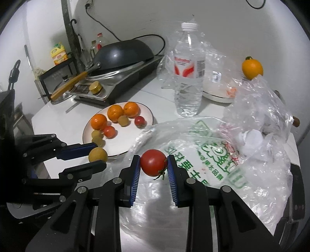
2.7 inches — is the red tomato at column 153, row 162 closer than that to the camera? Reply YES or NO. NO
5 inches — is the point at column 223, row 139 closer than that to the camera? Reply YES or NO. NO
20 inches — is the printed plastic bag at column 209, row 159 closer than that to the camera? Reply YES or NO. YES
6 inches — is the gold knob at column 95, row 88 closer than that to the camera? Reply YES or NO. NO
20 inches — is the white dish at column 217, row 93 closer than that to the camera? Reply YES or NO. YES
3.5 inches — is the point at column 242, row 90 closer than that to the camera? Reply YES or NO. NO
